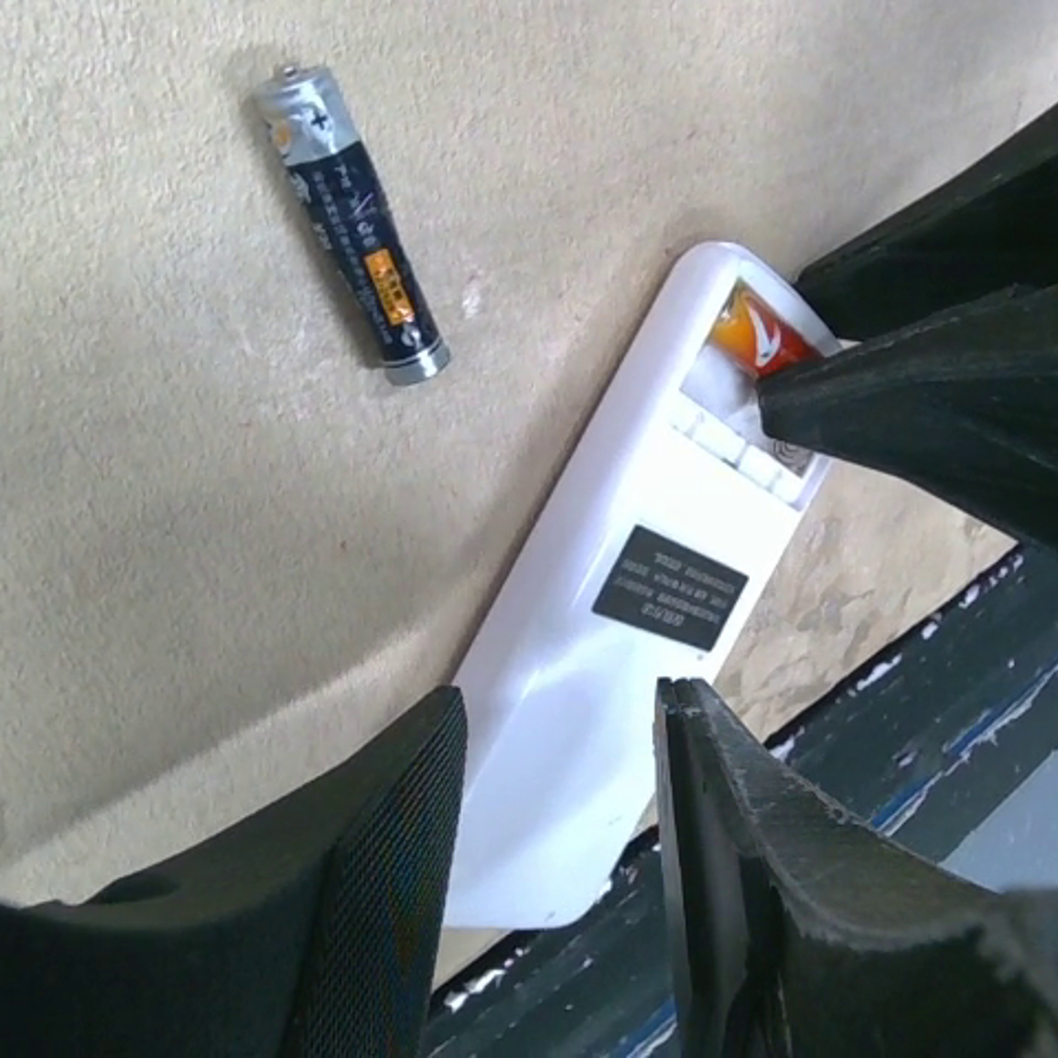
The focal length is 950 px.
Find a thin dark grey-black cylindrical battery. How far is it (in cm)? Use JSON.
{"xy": [300, 98], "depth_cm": 11.2}
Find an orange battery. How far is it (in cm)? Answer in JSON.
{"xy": [754, 336], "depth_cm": 16.9}
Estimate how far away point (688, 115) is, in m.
0.161
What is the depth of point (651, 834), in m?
0.231
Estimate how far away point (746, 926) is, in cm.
7.2
